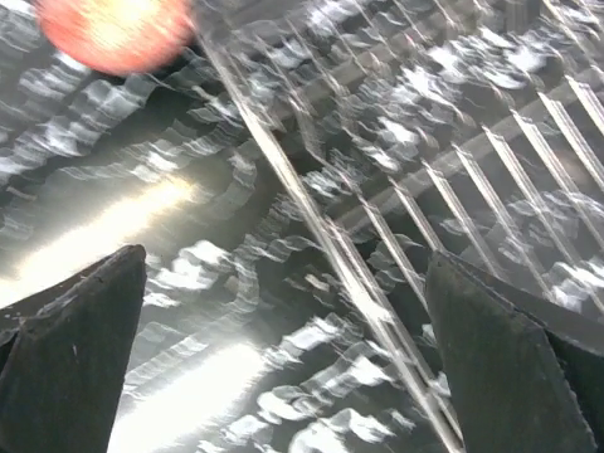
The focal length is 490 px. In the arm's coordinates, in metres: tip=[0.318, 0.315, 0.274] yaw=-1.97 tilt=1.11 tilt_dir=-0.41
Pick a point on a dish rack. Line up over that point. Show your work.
Dish rack: pixel (464, 53)
Going straight down, the gripper lands at: (282, 295)
Gap right in the image ≈ 0.167 m
Gap up in the image ≈ 0.213 m
Image right, in the arm's axes = (cos(yaw), sin(yaw)) = (cos(-1.97), sin(-1.97)) = (-0.389, -0.921)
Image up, in the arm's axes = (-sin(yaw), cos(yaw)) = (0.921, -0.389)
Move = gap right × image right + gap up × image up = 0.167 × (-0.389, -0.921) + 0.213 × (0.921, -0.389) = (0.131, -0.237) m
New position = tip + move = (0.318, 0.315) + (0.131, -0.237) = (0.449, 0.078) m
Distance to move = √(0.131² + (-0.237)²) = 0.271 m
Lined up before the move (within 0.02 m)? 0.271 ≥ 0.02, so no
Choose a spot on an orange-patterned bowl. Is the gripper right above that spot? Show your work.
Orange-patterned bowl: pixel (118, 20)
Going straight down, the gripper lands at: (282, 295)
Gap right in the image ≈ -0.122 m
Gap up in the image ≈ 0.201 m
Image right, in the arm's axes = (cos(yaw), sin(yaw)) = (cos(-1.97), sin(-1.97)) = (-0.389, -0.921)
Image up, in the arm's axes = (-sin(yaw), cos(yaw)) = (0.921, -0.389)
Move = gap right × image right + gap up × image up = -0.122 × (-0.389, -0.921) + 0.201 × (0.921, -0.389) = (0.233, 0.034) m
New position = tip + move = (0.318, 0.315) + (0.233, 0.034) = (0.551, 0.349) m
Distance to move = √(0.233² + 0.034²) = 0.235 m
Lined up (within 0.02 m)? 0.235 ≥ 0.02, so no
